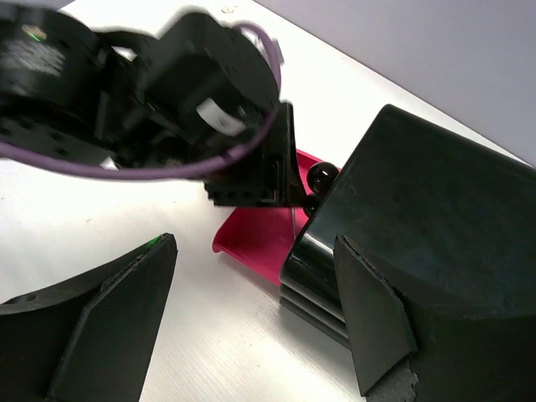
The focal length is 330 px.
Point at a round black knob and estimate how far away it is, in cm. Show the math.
Location: (322, 173)
Opposite edges: (312, 190), (329, 163)
Span in pixels = √((329 − 312)² + (190 − 163)²) = 32 px
Actual span ≈ 2.8 cm
Depth = focal length × actual span / span in pixels = 330 × 2.8 / 32 = 28.9 cm
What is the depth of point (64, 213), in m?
0.458
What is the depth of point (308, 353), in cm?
36.8
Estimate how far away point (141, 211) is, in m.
0.456
